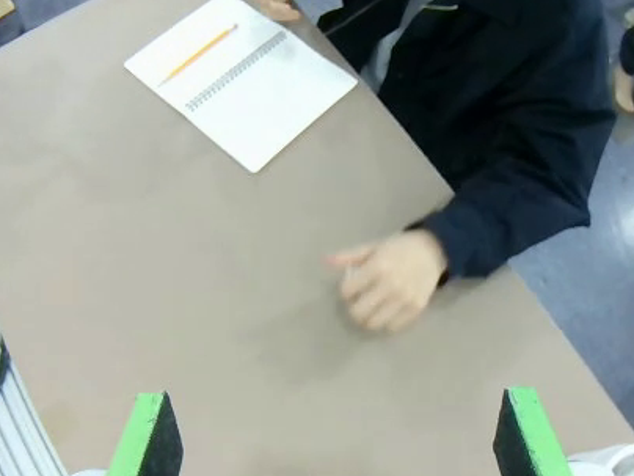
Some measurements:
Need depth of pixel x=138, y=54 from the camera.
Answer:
Its depth is about 81.1 cm.
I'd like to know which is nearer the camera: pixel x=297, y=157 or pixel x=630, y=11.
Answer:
Pixel x=297, y=157 is nearer the lens.
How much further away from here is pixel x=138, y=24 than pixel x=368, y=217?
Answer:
Looks like 11.8 cm.
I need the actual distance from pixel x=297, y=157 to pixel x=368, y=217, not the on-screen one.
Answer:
It comes to 12.4 cm.
